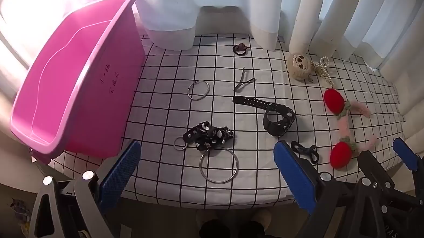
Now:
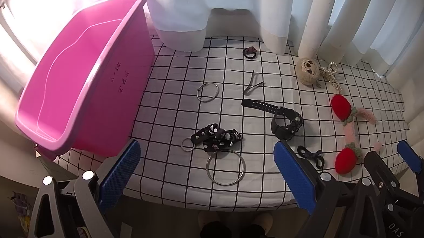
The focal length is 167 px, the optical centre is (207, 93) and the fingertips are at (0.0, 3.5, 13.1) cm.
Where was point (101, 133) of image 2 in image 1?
[93, 134]
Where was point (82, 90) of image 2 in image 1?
[73, 91]
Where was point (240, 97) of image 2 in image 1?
[231, 94]
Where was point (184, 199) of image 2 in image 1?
[179, 199]
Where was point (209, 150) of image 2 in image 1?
[202, 148]
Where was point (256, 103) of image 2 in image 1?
[247, 99]
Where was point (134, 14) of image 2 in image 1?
[122, 14]
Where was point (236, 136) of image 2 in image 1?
[228, 133]
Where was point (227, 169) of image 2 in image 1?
[220, 167]
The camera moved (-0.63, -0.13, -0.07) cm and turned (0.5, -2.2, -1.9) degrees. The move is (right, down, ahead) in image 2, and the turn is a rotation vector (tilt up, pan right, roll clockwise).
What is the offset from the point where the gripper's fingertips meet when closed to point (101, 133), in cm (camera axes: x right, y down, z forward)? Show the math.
Same point in image 1: (93, 134)
Lens distortion: too large to triangulate
Depth by eye: about 22.5 cm
Right of the camera: about -17.2 cm
Down from the camera: about 6.4 cm
Offset = (right, down, depth) - fingertips = (-17.2, 6.4, 22.5) - (0.0, 3.5, 13.1) = (-17.2, 2.9, 9.4) cm
Is that point where the fingertips would close? no
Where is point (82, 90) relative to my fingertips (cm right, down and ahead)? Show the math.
Same point in image 1: (73, 91)
Lens distortion: too large to triangulate
Depth by eye: about 17.2 cm
Right of the camera: about -16.3 cm
Down from the camera: about -0.5 cm
Offset = (right, down, depth) - fingertips = (-16.3, -0.5, 17.2) - (0.0, 3.5, 13.1) = (-16.3, -4.0, 4.1) cm
Is that point where the fingertips would close? no
